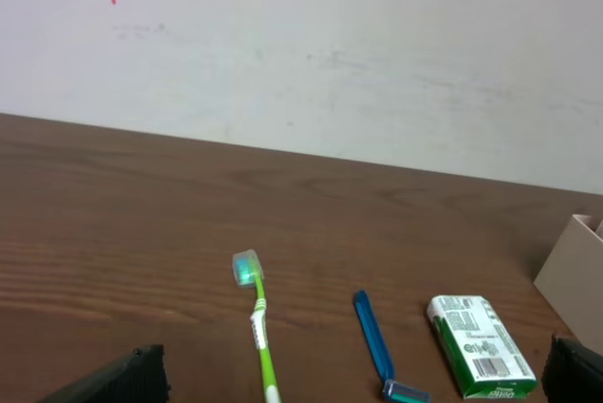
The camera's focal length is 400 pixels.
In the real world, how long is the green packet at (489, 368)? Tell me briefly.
Lengthwise, the green packet at (489, 368) comes in at around 8.6cm.
